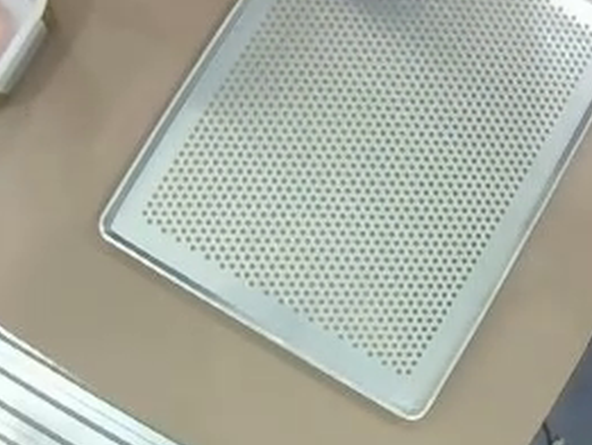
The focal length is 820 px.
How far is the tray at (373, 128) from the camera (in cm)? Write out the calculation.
True span ≈ 31.1 cm
Edges: (217, 32), (535, 225)
Span in pixels = sqrt((535 - 217)^2 + (225 - 32)^2) = 372 px
Depth = focal length * true span / span in pixels = 820 * 31.1 / 372 = 68.6 cm
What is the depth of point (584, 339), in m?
0.675
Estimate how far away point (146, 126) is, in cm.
66.2
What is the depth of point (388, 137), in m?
0.670
